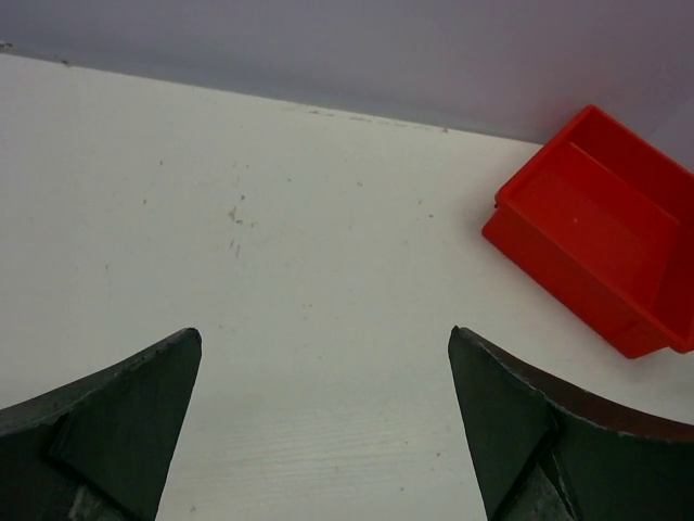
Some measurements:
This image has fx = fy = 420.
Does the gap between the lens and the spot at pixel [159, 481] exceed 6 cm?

Yes

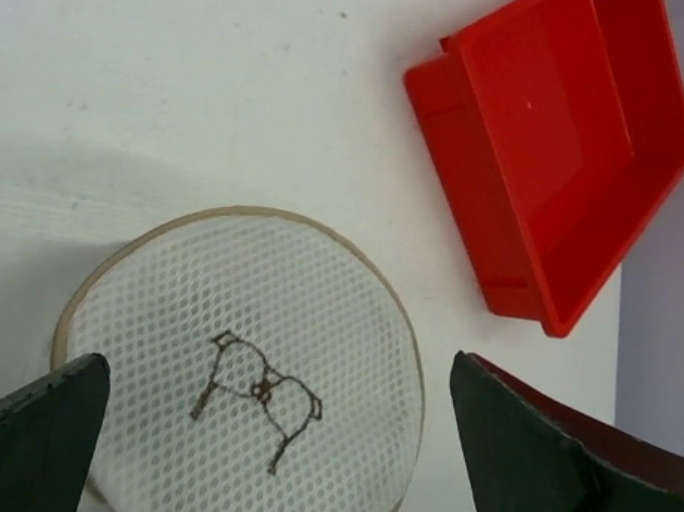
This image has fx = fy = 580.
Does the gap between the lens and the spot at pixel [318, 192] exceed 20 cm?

Yes

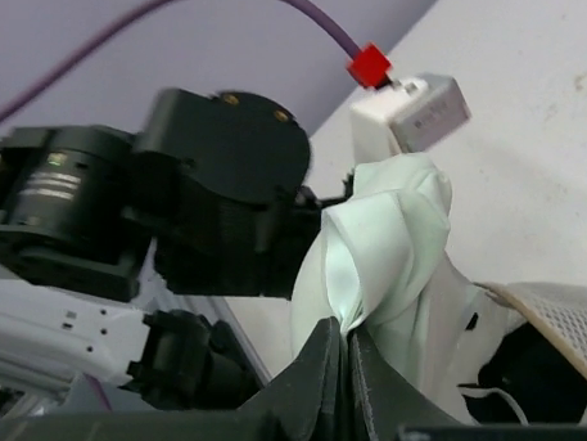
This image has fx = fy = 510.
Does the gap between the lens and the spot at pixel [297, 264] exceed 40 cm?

No

